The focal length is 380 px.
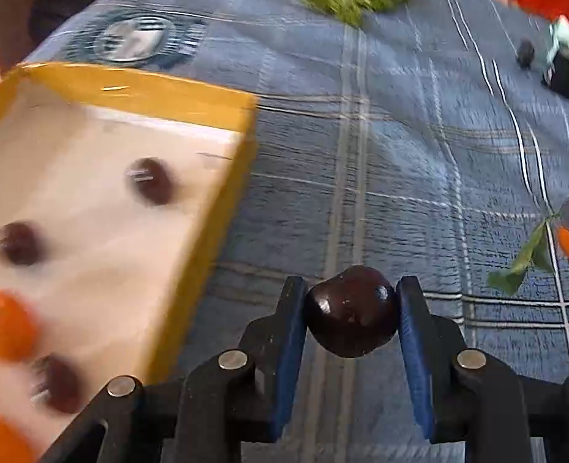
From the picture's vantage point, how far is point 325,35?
34.7cm

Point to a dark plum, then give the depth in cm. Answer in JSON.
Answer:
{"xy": [353, 319], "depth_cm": 10.6}

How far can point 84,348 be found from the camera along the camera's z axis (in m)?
0.166

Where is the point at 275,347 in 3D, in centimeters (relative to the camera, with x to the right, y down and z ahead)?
(-0.3, 2.7, 8.7)

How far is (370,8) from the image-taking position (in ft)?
1.339

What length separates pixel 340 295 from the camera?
0.360 ft

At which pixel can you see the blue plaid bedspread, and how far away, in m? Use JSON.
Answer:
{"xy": [403, 157], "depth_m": 0.255}

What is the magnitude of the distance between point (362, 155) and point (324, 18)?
214 millimetres

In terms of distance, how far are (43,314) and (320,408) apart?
0.497ft

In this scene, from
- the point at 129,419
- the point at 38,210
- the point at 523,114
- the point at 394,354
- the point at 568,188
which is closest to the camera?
the point at 129,419

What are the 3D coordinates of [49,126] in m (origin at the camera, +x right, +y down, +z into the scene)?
(-0.191, -0.075, 0.251)

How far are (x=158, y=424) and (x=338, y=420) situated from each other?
109 mm

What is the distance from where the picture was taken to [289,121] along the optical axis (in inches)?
10.77

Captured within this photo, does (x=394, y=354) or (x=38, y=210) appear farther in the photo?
(x=38, y=210)

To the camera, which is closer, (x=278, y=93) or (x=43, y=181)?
(x=43, y=181)

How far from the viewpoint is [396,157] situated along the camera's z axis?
10.07 inches

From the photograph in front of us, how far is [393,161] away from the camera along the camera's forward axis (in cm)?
25.5

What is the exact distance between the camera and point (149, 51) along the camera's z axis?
0.323 meters

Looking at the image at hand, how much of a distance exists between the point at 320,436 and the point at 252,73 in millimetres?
276

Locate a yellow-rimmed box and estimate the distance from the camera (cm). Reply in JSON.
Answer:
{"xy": [232, 200], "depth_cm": 21.1}
